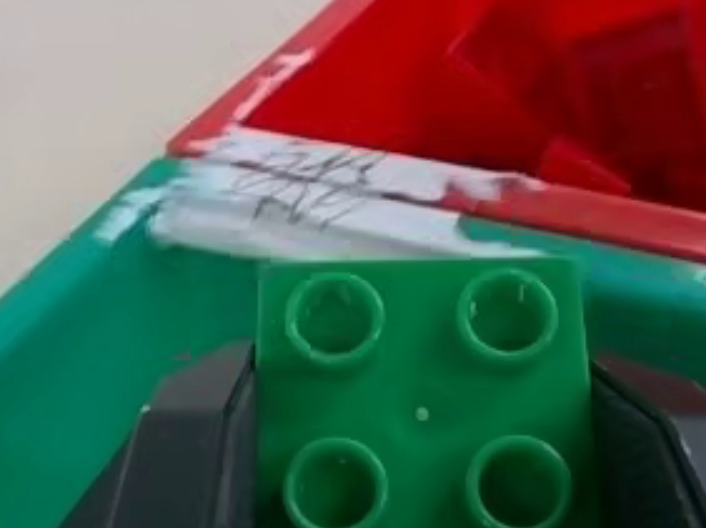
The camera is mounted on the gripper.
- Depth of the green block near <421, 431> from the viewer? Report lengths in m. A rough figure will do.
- Close to 0.09 metres.
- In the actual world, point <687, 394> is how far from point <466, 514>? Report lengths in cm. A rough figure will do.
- ~2 centimetres
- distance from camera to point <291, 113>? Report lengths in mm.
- About 225 millimetres.
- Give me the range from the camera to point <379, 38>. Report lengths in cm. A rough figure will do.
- The depth is 25 centimetres.
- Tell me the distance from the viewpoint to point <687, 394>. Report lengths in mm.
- Estimated at 83 millimetres.
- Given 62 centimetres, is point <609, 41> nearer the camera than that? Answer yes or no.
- Yes.
